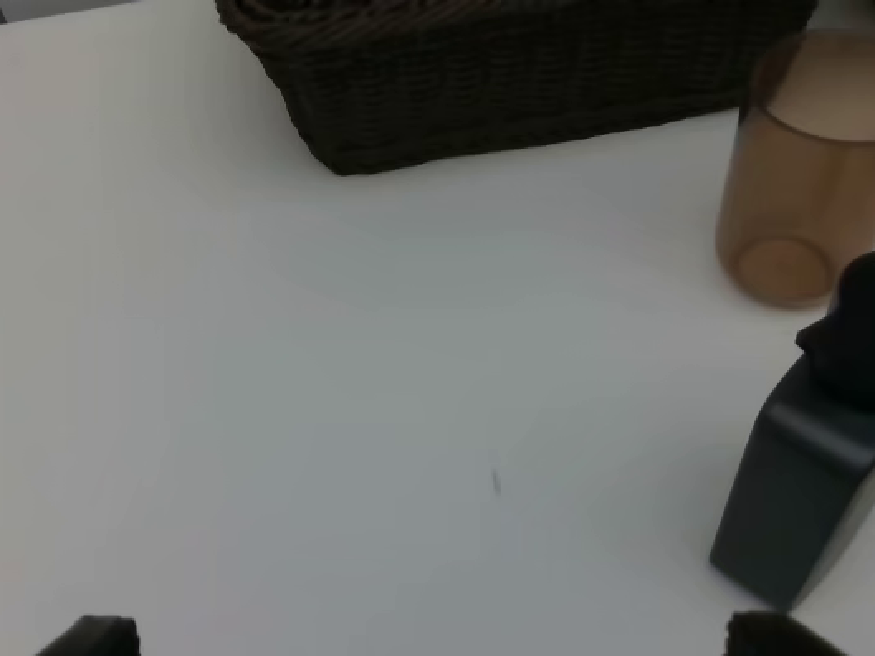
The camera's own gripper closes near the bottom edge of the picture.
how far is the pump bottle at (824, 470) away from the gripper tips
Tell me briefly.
Around 195 mm, I'd say.
